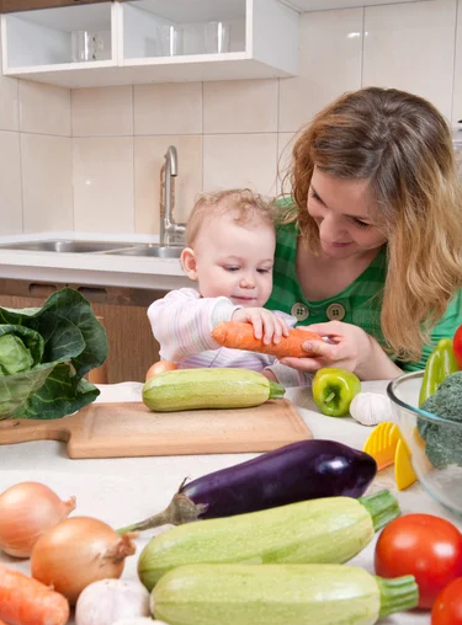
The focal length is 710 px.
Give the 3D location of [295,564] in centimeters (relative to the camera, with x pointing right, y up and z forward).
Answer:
(5, -18, 52)

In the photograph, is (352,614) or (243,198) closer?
(352,614)

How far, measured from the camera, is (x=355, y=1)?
97.6 inches

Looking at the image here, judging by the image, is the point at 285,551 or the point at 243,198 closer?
the point at 285,551

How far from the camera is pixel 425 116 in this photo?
1.27 metres

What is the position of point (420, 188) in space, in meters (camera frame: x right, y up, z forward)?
(0.34, 0.22, 1.25)

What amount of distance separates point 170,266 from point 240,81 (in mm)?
965

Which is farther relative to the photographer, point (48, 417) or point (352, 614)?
point (48, 417)

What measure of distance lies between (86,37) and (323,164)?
1861 mm

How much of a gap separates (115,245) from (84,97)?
2.25ft

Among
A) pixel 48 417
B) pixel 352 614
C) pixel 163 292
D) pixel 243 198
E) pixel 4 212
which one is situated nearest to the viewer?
pixel 352 614

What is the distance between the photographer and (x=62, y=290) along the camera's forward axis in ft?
3.15

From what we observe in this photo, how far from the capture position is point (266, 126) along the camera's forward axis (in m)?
2.75

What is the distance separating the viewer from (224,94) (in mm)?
2794

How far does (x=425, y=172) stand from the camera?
1.25 m

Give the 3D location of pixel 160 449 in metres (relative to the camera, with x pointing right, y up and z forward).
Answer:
(-0.09, -0.17, 0.90)

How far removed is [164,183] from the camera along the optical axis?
282 cm

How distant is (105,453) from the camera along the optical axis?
90 centimetres

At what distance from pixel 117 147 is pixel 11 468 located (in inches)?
93.2

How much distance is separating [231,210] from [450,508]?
837mm

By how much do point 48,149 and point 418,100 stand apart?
2095mm

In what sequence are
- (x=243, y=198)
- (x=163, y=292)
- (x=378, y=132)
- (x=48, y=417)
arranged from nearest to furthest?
(x=48, y=417)
(x=378, y=132)
(x=243, y=198)
(x=163, y=292)

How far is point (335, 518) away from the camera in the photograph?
0.55 metres
